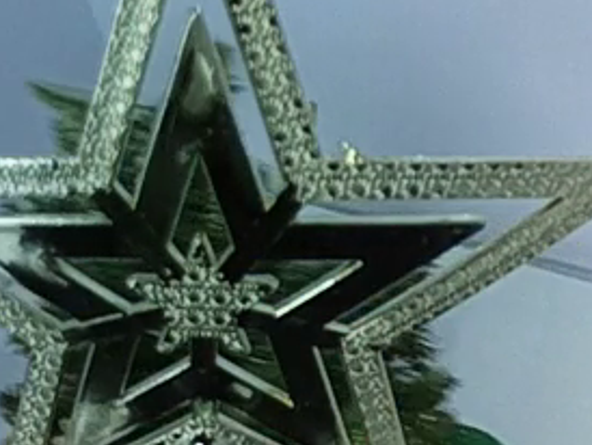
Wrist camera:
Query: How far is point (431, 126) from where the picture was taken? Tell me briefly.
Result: About 0.70 m from the camera.
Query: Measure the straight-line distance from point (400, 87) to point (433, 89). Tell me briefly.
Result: ~0.03 m
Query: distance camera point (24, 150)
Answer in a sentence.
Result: That's 0.78 m.
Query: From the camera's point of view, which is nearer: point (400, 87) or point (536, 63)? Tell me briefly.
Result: Point (536, 63), it seems.
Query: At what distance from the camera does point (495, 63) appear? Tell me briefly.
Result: 0.61 m or so.
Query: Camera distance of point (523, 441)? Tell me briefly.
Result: About 0.58 m.
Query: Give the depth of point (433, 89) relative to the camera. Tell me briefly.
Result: Around 0.67 m.
